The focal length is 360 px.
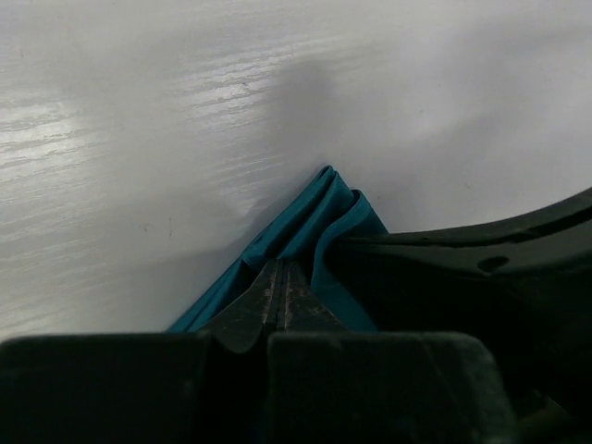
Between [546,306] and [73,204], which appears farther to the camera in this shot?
[73,204]

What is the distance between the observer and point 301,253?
159 mm

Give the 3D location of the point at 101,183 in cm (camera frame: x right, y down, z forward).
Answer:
(-7.2, -1.6, 13.2)

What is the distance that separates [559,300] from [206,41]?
139 mm

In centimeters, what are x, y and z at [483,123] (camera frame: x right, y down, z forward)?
(10.4, -5.8, 20.2)

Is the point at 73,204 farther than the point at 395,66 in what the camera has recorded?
No

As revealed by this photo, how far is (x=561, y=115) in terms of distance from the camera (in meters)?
0.229

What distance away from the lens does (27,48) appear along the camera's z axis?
0.371 feet

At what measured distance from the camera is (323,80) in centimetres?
15.6

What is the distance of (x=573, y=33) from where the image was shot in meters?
0.214

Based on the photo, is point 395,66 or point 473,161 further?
point 473,161

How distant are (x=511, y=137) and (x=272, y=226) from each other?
0.524 feet

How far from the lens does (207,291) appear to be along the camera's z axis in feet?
0.343

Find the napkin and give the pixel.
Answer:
(321, 206)

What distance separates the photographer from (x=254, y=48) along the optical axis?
141 mm

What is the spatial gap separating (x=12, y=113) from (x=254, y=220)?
9.2 centimetres

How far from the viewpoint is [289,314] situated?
0.280 feet

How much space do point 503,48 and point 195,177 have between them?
178 mm
